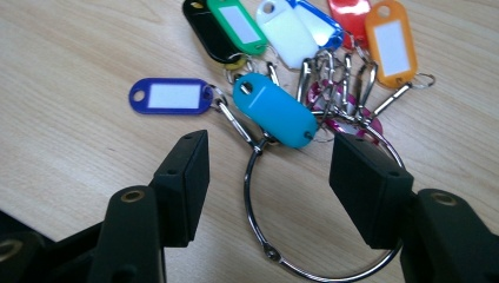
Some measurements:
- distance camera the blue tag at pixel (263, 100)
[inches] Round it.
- Around 5 in.
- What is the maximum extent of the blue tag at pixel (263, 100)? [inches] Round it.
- Around 2 in.
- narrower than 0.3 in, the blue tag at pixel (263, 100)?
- No.
